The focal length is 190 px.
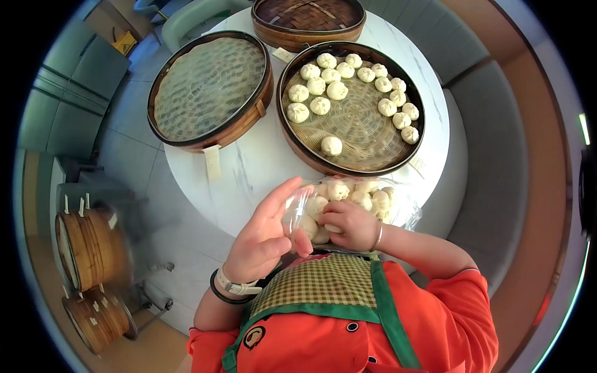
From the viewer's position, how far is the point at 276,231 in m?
0.227

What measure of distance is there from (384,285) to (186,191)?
573mm

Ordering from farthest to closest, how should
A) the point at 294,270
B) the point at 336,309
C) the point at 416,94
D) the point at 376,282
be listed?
the point at 416,94
the point at 294,270
the point at 376,282
the point at 336,309

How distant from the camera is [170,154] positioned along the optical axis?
504 mm

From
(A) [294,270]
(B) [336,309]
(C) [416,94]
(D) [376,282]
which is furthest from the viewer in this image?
(C) [416,94]

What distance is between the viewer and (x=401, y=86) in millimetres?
443

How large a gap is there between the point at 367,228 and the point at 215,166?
1.293 ft

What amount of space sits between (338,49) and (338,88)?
6.58 inches

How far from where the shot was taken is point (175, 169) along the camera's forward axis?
50.3 centimetres

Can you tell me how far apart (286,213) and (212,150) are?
343 mm

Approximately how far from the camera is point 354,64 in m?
0.444

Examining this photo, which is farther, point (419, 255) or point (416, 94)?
point (416, 94)

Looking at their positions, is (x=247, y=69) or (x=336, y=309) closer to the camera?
(x=336, y=309)

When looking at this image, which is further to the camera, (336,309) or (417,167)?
(417,167)

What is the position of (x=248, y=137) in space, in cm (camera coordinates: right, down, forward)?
(-16.1, -15.9, 51.6)

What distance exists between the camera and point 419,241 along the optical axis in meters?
0.291

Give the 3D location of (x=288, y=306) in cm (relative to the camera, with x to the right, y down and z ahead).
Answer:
(-1.7, 12.4, 18.2)

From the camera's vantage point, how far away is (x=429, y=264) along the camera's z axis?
269 mm

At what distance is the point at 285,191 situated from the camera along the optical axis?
0.213m

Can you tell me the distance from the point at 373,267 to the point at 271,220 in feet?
0.586

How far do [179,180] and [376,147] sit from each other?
1.938ft

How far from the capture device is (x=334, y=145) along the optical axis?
420 millimetres

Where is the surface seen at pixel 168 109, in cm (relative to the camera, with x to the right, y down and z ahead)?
(-42.9, -26.5, 44.5)
